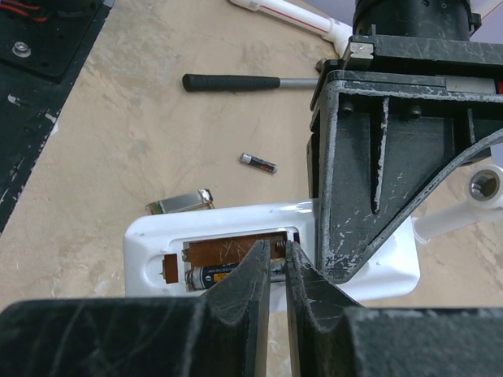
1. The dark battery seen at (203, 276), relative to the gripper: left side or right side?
Left
